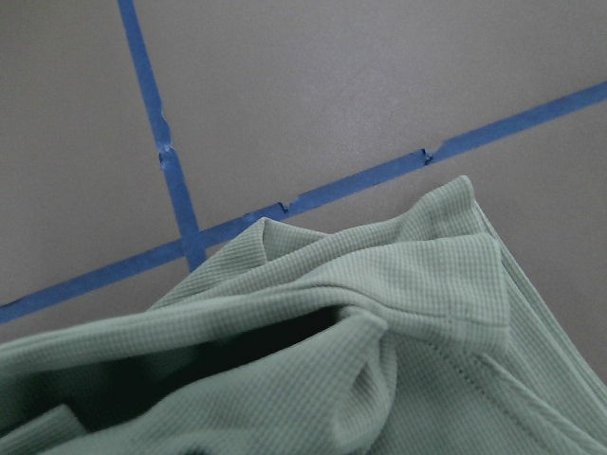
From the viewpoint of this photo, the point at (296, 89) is 25.2 centimeters away.
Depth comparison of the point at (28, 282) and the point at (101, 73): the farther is the point at (101, 73).
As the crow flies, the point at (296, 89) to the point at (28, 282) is 17.4 centimeters.
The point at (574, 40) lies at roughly 24.4 centimeters from the camera.
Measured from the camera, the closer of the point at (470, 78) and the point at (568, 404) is the point at (568, 404).
